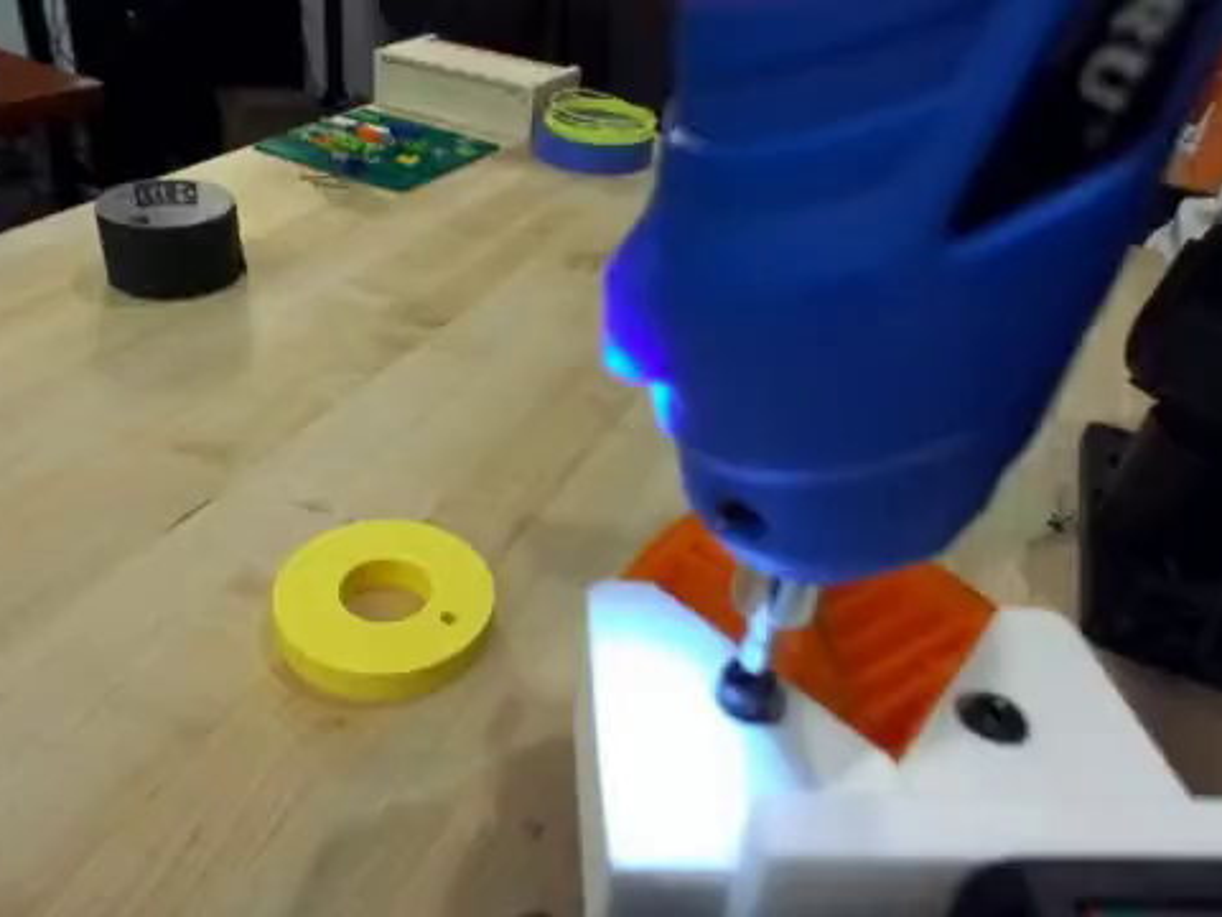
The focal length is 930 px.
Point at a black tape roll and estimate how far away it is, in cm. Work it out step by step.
Location: (171, 230)
Edges: (102, 250), (237, 227)
Span in the image = sqrt((237 - 102)^2 + (250 - 227)^2) = 137 px
Actual span ≈ 8.1 cm
Distance = focal length * actual span / span in the image = 930 * 8.1 / 137 = 55.0 cm
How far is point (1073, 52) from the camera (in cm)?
8.9
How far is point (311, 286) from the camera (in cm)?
61.3
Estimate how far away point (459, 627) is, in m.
0.36
